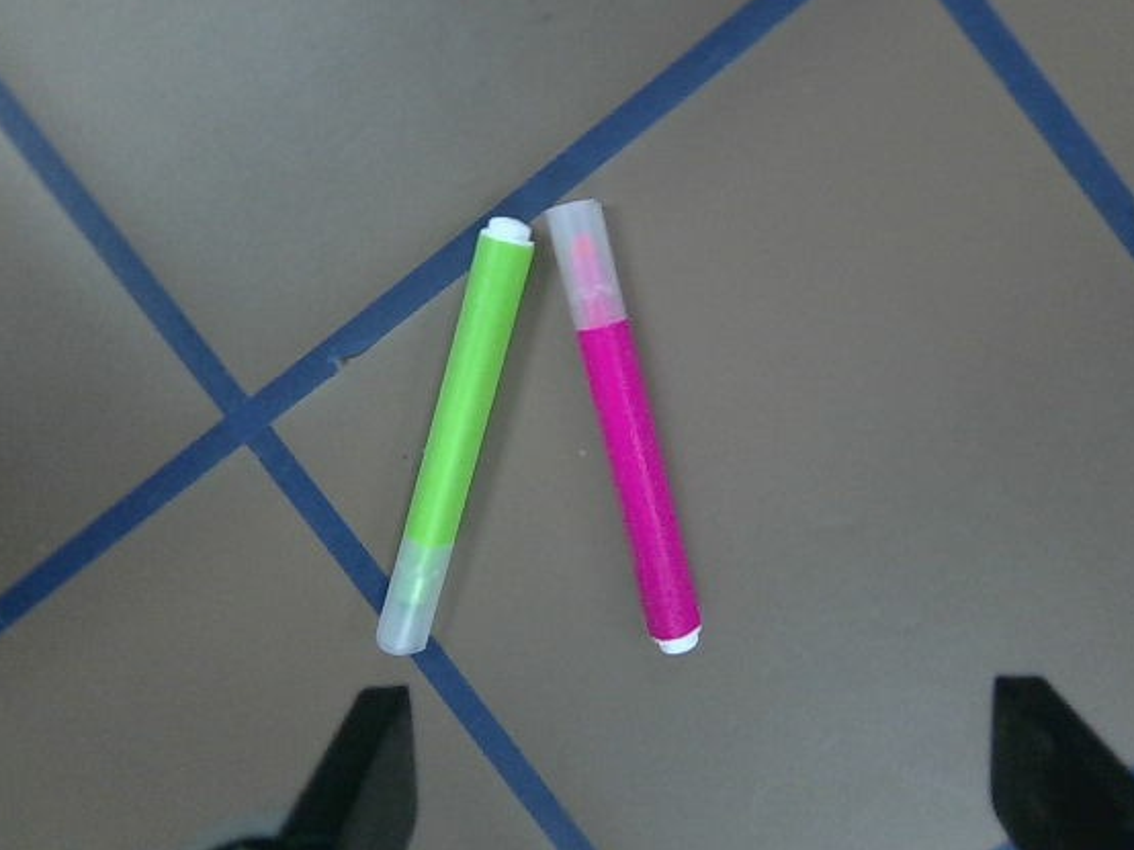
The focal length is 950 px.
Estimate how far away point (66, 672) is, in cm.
31.2
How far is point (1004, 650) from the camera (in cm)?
27.7
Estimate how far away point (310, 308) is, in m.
0.288
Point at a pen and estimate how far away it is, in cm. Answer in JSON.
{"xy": [578, 232], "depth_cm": 26.8}
